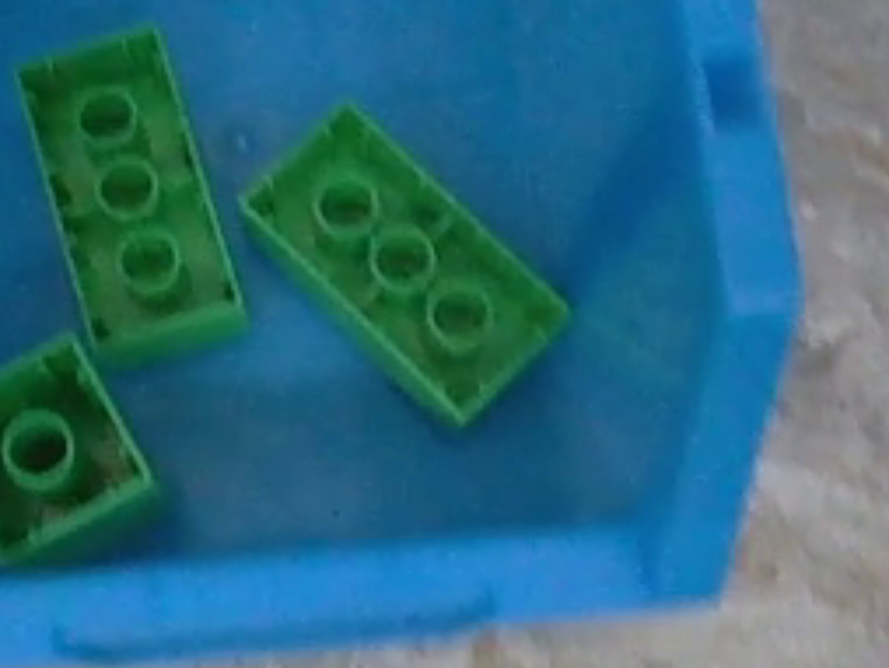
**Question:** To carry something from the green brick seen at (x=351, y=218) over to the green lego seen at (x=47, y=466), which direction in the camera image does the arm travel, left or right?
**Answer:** Left

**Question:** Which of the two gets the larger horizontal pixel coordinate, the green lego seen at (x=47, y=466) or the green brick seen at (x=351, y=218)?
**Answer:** The green brick

